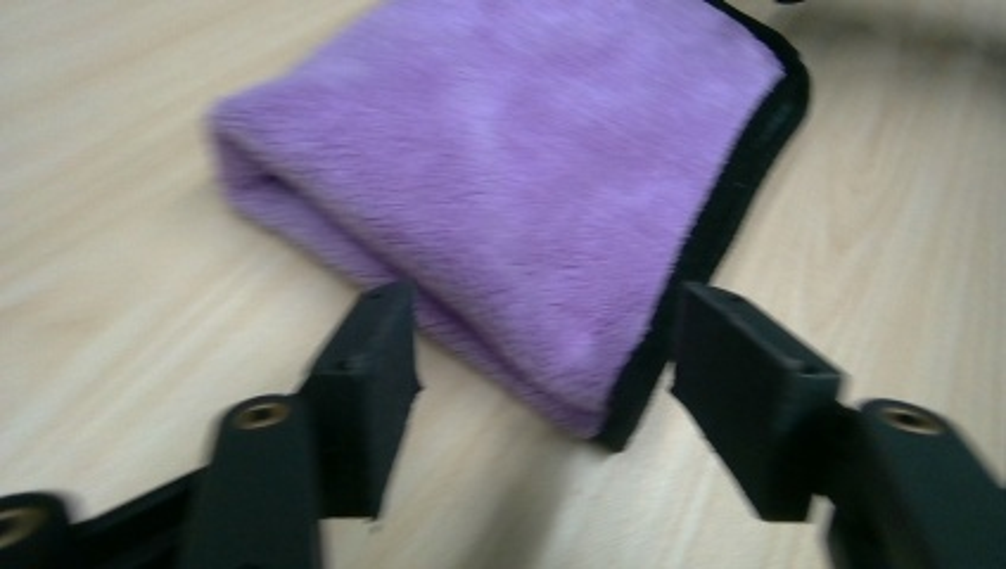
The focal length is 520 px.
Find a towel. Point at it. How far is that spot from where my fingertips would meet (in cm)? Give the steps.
Where the fingertips would meet: pixel (547, 319), depth ≈ 11.4 cm
Towel: pixel (508, 150), depth ≈ 18.0 cm
Ahead = object depth - fingertip depth = 18.0 - 11.4 = 6.6 cm
Right of the fingertips ≈ -0.8 cm
Down from the fingertips ≈ -5.4 cm
Distance = sqrt(ahead^2 + right^2 + down^2) = sqrt(6.6^2 + (-0.8)^2 + (-5.4)^2) = 8.6 cm
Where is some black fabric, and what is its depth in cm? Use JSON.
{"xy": [777, 117], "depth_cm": 21.6}
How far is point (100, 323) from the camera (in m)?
0.137
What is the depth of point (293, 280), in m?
0.153
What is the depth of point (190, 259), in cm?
15.1
